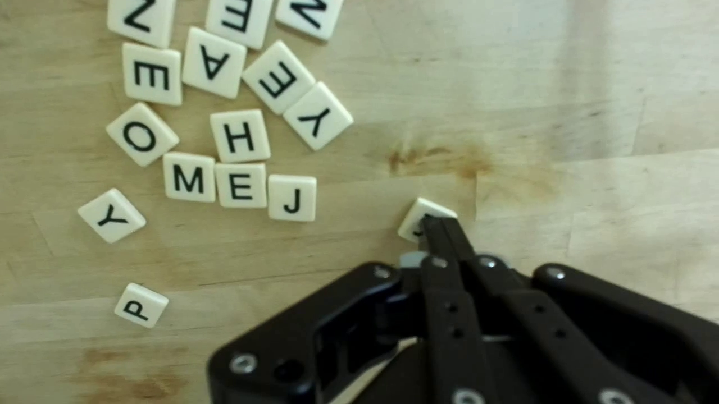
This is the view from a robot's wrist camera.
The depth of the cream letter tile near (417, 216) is 17 centimeters.
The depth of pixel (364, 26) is 14 centimeters.
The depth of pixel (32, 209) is 17 centimeters.
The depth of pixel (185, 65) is 14 centimeters.
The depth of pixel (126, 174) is 16 centimeters.
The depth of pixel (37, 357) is 21 centimeters.
